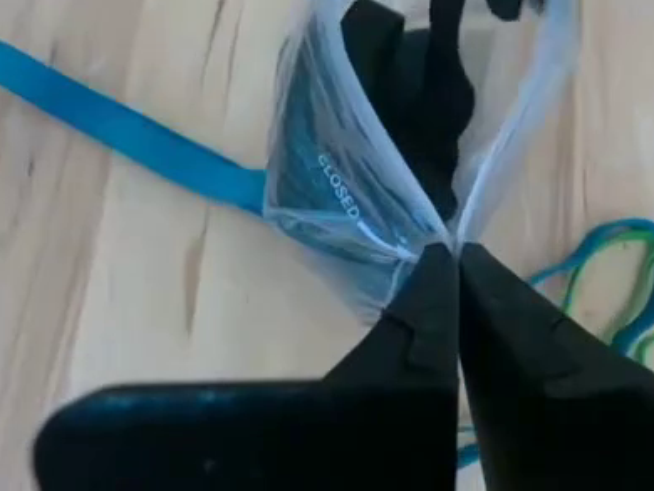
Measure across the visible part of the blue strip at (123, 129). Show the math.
Actual size ≈ 1.9 cm
Opposite edges: (114, 149), (134, 110)
Size in the image = √((134 − 114)² + (149 − 110)²) = 44 px
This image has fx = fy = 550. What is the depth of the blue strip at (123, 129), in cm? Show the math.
Distance from the camera = focal length × actual size / size in the image = 550 × 1.9 / 44 = 23.8 cm
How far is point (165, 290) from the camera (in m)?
0.228
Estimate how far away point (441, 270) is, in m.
0.091
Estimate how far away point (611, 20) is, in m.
0.297
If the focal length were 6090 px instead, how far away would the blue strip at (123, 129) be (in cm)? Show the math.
Distance from the camera = focal length × actual size / size in the image = 6090 × 1.9 / 44 = 263.0 cm
